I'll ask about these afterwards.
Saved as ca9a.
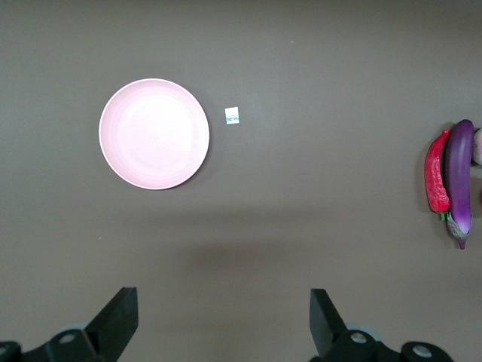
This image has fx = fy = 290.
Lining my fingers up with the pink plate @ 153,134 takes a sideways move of 157 millimetres to the left.
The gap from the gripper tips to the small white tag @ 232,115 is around 429 millimetres.
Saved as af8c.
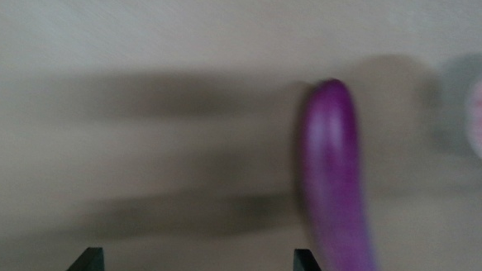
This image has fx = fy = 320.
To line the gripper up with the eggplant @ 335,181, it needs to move 81 millimetres to the right.
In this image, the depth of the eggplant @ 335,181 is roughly 196 millimetres.
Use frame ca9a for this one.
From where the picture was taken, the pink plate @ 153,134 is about 543 millimetres away.
